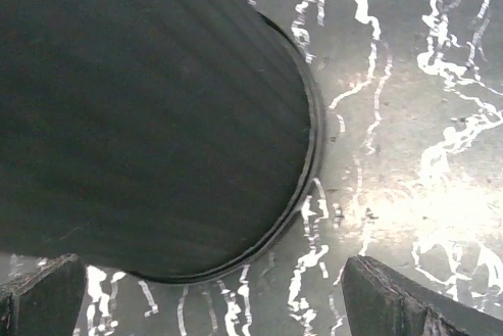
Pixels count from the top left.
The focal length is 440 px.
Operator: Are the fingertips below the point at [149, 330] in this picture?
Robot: No.
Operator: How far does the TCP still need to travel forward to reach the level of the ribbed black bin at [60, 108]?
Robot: 1.8 inches.
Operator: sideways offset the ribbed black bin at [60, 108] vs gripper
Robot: 2.1 inches to the left.
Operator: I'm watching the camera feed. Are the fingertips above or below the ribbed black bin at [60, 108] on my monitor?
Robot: Below.
